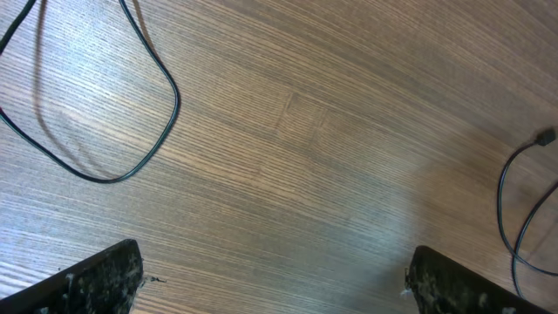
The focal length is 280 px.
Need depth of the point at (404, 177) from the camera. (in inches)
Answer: Roughly 11.5 in
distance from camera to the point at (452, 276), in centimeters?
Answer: Roughly 7.4 cm
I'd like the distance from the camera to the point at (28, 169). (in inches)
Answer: Roughly 8.6 in
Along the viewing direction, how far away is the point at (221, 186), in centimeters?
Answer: Roughly 25.3 cm
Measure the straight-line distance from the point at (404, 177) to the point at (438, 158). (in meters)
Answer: Roughly 0.045 m
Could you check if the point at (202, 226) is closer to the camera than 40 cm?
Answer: Yes
